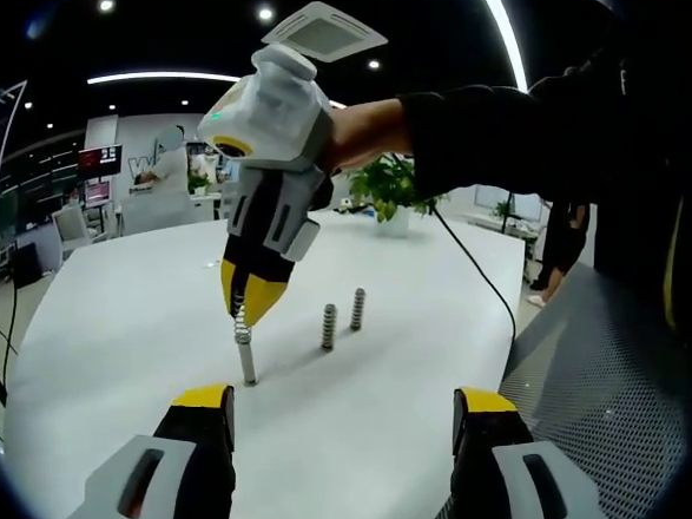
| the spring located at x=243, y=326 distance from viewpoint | 0.192 m |
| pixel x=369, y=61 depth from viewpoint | 3.035 m |
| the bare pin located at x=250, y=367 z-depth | 0.208 m |
